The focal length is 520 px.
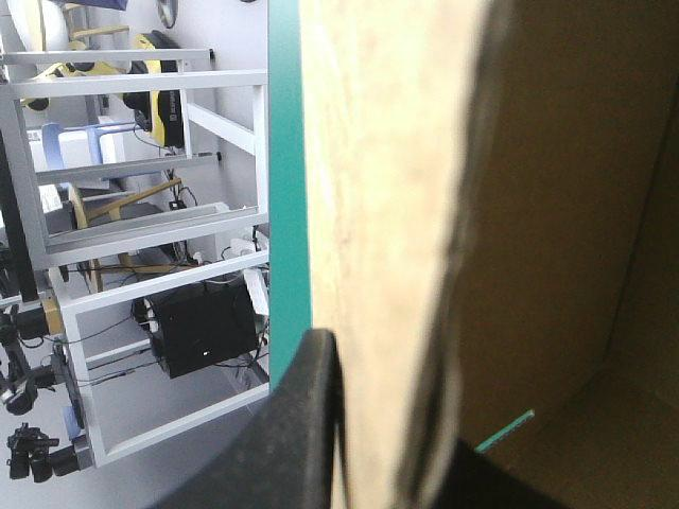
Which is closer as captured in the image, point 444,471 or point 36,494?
point 444,471

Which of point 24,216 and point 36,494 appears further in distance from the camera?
point 36,494

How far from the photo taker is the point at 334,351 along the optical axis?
104 millimetres

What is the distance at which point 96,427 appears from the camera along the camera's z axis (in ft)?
7.478

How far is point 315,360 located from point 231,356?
268.9 centimetres

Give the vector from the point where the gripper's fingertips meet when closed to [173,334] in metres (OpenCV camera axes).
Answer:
(-0.747, 0.460, 2.317)

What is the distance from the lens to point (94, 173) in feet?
10.795

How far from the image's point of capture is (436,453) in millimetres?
70

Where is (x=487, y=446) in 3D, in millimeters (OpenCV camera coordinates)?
(63, 91, 219)

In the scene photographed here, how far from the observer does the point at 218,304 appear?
255.4cm

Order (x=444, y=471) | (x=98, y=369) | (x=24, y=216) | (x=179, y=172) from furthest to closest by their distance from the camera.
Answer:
(x=179, y=172) > (x=98, y=369) > (x=24, y=216) > (x=444, y=471)

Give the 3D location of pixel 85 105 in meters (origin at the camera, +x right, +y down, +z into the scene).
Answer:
(-2.086, -1.034, 4.433)

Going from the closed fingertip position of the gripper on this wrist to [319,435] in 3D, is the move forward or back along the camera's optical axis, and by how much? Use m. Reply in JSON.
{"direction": "back", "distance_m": 0.044}

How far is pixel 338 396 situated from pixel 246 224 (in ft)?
7.841

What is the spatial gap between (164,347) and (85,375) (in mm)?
354

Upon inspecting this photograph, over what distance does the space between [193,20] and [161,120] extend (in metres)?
0.683

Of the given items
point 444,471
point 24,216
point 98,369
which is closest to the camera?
point 444,471

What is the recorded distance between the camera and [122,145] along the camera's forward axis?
12.817 feet

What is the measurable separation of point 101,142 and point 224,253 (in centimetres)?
166.6

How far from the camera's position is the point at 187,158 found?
11.228ft

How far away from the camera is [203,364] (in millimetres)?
2569

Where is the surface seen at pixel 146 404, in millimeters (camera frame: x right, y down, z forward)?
(-1091, 1025, 3075)

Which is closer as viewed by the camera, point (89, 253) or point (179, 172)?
point (89, 253)

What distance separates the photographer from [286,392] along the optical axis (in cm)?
8.8

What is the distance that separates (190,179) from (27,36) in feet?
4.304

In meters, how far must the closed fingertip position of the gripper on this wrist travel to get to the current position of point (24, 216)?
2.010

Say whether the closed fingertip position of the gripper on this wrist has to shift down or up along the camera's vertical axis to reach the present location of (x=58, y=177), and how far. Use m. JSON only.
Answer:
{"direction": "up", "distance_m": 0.339}
